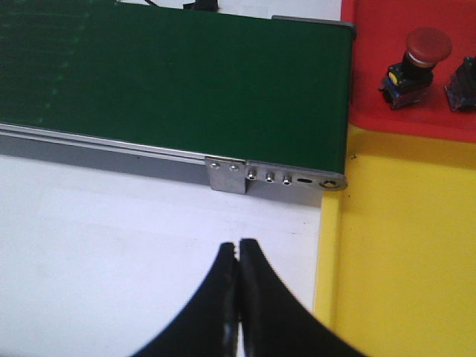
From the wrist camera's view, on which side of the gripper, right or left, could another object sit while sharing the red button at (x=428, y=44)'s side?

right

Suppose a hand passes sideways just in front of the lens, blocking the small metal bracket at (x=225, y=172) earlier than the red button at (x=428, y=44). From which side, left or right, did it enter?

left

